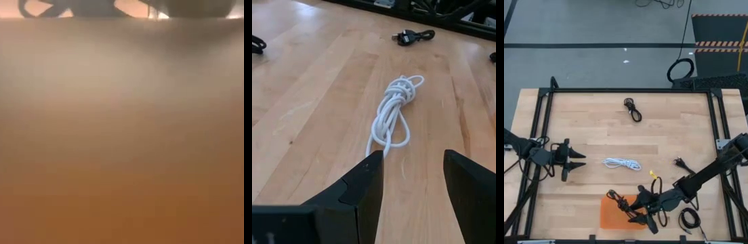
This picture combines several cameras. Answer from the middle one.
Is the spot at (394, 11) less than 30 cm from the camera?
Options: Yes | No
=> No
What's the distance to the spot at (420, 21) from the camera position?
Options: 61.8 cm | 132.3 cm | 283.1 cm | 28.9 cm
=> 61.8 cm
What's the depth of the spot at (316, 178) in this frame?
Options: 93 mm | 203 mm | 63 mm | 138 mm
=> 203 mm
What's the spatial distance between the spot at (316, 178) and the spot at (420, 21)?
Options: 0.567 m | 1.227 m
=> 0.567 m
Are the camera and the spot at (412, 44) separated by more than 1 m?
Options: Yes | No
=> No
